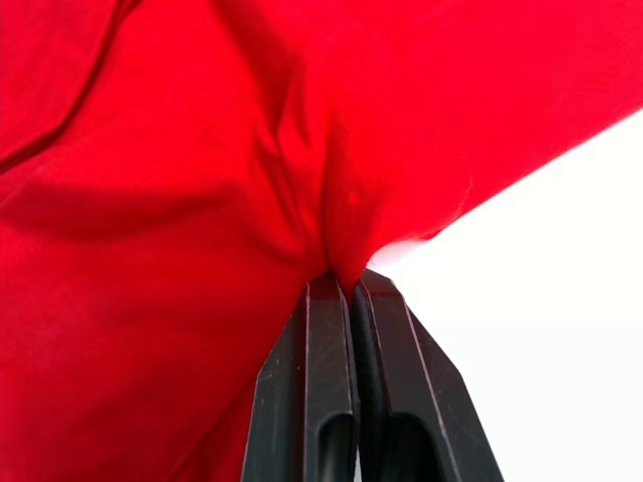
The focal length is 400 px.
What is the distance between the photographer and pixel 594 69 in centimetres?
11.2

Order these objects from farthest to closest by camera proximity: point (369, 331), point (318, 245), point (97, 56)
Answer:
1. point (97, 56)
2. point (318, 245)
3. point (369, 331)

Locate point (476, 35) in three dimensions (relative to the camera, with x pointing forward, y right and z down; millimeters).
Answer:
(113, 45, -58)

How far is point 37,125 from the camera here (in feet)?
0.382

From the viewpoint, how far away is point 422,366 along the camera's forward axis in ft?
0.205

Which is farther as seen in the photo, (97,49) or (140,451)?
(97,49)

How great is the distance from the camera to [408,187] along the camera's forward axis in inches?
3.49

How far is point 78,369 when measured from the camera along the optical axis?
0.310 feet

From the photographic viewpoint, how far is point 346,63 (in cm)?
10.2

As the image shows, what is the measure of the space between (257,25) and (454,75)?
58 millimetres

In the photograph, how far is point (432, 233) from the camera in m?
0.098

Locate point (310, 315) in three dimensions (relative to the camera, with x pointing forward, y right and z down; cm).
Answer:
(6.9, -0.2, 1.4)

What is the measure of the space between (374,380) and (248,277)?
4.5 cm

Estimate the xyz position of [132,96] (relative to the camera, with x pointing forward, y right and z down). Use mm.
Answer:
(117, -56, -41)

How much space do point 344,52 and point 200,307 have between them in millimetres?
75

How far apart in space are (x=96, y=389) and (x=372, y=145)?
0.087m

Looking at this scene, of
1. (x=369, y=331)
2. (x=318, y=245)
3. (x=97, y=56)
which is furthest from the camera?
(x=97, y=56)

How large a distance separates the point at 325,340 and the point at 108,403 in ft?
0.203

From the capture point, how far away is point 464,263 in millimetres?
100

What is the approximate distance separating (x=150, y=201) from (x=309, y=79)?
0.168ft

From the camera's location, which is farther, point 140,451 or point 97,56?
point 97,56

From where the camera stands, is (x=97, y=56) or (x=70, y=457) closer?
(x=70, y=457)

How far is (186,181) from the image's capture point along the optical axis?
0.332 feet
